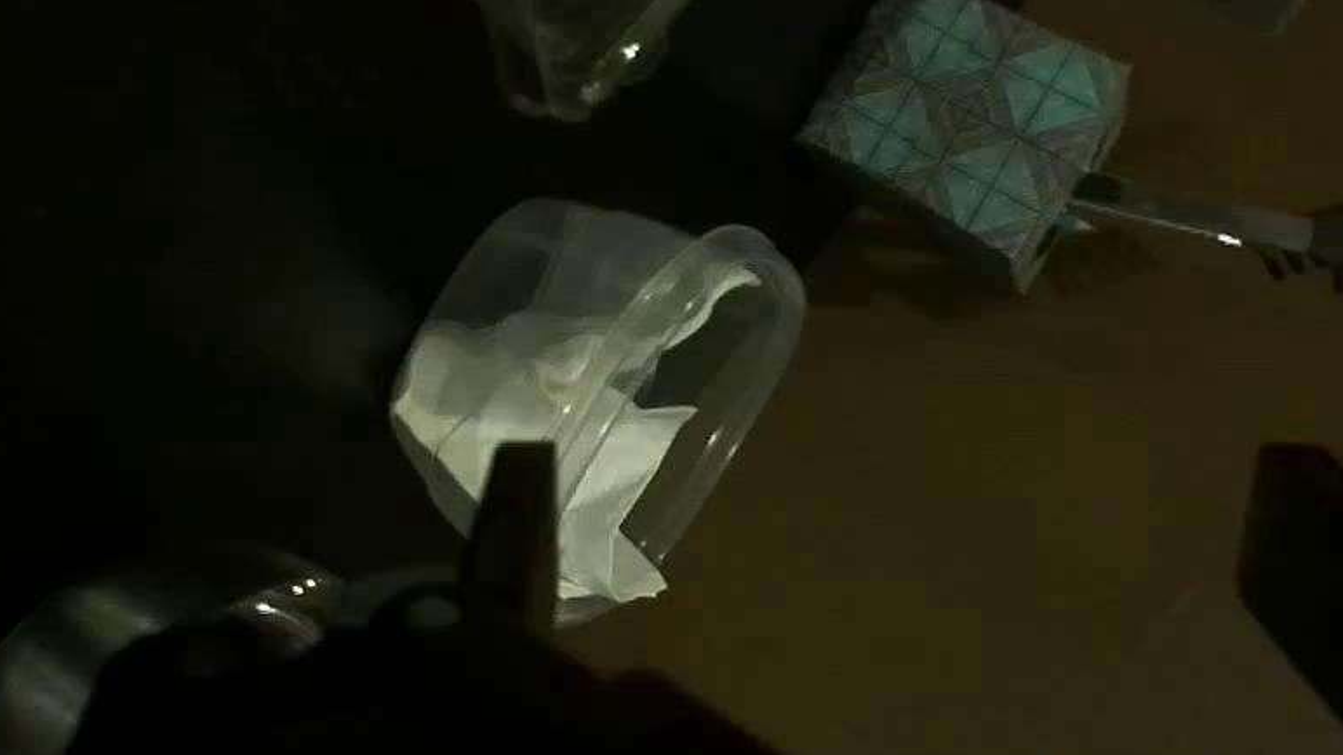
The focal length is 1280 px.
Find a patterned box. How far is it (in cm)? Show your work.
Location: (968, 115)
Edges: (853, 48), (1075, 179)
Size in pixels = √((1075 - 853)² + (179 - 48)²) = 258 px
Real size ≈ 12.7 cm
Depth = focal length · real size / size in pixels = 1280 · 12.7 / 258 = 63.0 cm
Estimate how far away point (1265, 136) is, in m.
0.84
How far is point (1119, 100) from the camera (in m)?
0.63
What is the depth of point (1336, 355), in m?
0.76
